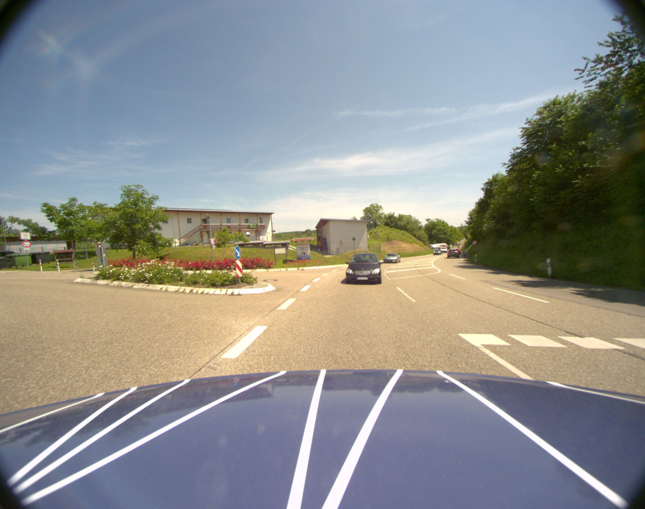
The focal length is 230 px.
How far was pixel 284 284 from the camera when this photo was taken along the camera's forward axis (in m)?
12.1

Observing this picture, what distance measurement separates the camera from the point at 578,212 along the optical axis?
13358 millimetres

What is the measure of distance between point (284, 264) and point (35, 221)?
28.4 meters

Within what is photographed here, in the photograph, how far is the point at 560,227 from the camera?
51.0 feet

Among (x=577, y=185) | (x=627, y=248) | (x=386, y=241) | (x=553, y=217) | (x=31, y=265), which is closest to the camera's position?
(x=627, y=248)

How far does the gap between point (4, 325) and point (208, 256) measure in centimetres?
1698

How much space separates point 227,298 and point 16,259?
27274mm

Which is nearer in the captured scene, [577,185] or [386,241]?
[577,185]

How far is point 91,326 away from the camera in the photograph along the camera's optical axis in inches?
212

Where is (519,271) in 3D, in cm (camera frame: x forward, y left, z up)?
(1439, -1246, -93)

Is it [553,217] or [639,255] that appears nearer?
[639,255]

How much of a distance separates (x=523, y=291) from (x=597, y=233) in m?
8.99

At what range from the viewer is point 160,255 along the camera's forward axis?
2049 cm

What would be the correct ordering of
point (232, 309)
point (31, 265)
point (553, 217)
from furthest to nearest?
point (31, 265) > point (553, 217) > point (232, 309)

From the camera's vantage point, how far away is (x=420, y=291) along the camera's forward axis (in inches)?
331

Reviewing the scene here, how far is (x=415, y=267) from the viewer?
61.9 ft

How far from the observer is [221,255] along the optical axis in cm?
2220

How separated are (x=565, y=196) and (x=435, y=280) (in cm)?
1077

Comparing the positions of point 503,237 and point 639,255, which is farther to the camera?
point 503,237

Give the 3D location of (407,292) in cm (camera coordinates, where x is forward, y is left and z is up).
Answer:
(832, -308, -130)

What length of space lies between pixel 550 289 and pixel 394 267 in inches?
437

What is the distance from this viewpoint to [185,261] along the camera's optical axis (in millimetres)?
19249

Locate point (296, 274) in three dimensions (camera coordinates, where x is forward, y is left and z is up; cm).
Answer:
(1729, 205, -130)
